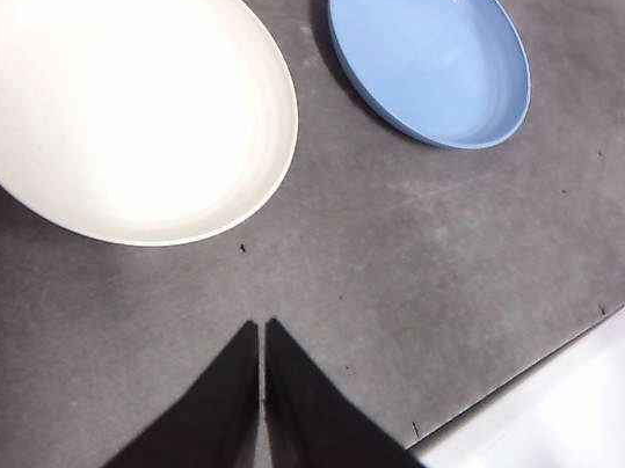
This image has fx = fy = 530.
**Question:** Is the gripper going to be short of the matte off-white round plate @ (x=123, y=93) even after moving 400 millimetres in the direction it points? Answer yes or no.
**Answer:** No

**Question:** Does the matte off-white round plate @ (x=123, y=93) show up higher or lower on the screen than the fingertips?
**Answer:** Higher

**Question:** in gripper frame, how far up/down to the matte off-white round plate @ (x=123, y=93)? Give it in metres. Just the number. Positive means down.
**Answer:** -0.023

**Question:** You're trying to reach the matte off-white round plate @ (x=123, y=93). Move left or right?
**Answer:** left

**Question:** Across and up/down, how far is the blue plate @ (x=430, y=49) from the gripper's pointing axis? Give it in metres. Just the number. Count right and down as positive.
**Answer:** (0.146, -0.041)

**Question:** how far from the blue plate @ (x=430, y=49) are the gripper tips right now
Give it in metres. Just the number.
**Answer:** 0.406

